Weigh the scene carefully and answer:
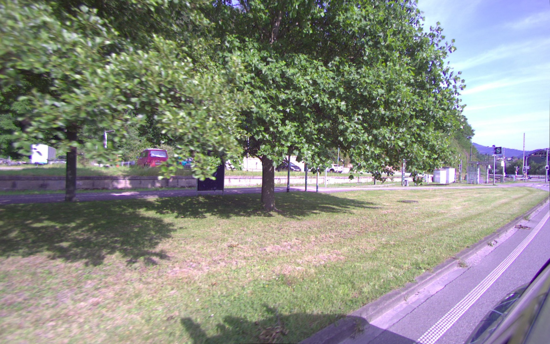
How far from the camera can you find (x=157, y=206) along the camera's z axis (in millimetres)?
10593

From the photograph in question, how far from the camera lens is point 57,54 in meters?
2.38

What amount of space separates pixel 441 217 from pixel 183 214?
8277 millimetres

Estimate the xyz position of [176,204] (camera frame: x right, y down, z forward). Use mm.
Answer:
(-3691, 1338, 11000)

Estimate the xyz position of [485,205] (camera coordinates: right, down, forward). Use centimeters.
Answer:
(926, 153, 1228)

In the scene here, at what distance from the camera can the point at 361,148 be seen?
22.7 feet

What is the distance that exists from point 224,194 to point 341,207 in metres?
5.55

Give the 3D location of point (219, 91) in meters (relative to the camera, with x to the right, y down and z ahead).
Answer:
(-0.56, -0.82, 3.11)

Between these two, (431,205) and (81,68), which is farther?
(431,205)

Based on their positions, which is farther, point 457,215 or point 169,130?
point 457,215

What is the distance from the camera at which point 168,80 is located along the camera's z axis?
2773 millimetres

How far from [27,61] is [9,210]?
8.82 meters

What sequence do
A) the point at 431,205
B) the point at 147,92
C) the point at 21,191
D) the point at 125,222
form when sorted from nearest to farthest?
1. the point at 147,92
2. the point at 125,222
3. the point at 431,205
4. the point at 21,191

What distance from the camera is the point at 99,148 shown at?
2420mm

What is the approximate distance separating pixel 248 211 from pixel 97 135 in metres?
7.67

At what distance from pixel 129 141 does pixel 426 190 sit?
851 inches

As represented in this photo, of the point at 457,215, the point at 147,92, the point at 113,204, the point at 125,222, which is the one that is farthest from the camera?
the point at 113,204

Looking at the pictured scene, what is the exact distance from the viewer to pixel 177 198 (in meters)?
12.0

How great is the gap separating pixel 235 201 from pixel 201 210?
7.33ft

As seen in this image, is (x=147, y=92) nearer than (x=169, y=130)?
No

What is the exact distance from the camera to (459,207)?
12.0 metres

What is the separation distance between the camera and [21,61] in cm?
214

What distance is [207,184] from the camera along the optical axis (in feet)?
43.0
